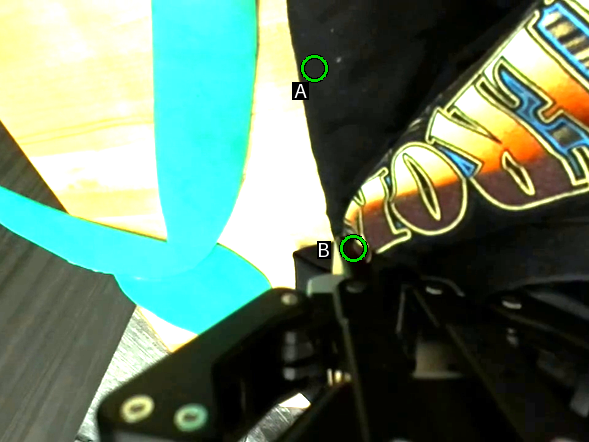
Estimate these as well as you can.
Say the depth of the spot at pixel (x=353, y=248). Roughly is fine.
~156mm
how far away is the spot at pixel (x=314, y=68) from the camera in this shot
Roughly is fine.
~193mm
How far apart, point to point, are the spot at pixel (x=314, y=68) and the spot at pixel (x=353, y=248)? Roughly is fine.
~84mm
